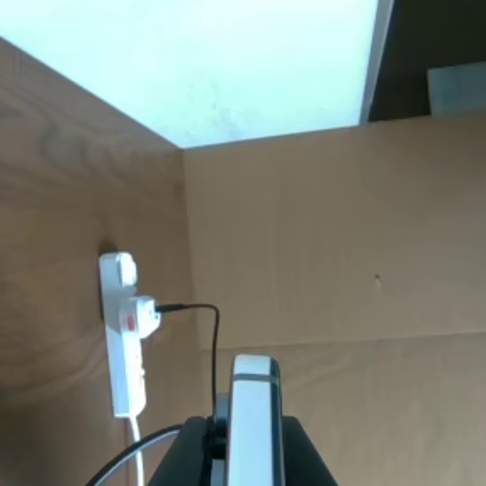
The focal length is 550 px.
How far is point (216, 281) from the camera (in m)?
1.103
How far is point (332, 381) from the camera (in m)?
1.056
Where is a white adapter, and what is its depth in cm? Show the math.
Location: (129, 311)
Edges: (125, 253), (141, 411)
Span in the image = √((141 − 125)² + (411 − 253)²) = 159 px
Physical span ≈ 20.5 cm
Distance = focal length × physical span / span in the image = 550 × 20.5 / 159 = 70.9 cm
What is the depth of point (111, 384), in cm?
69.2
